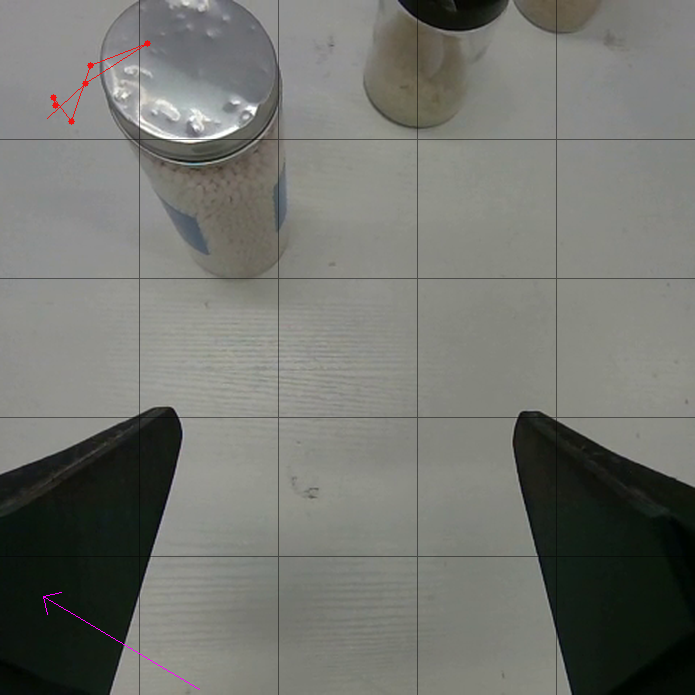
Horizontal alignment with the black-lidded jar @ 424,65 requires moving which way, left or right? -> Right
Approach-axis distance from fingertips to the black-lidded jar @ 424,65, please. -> Around 8.7 in
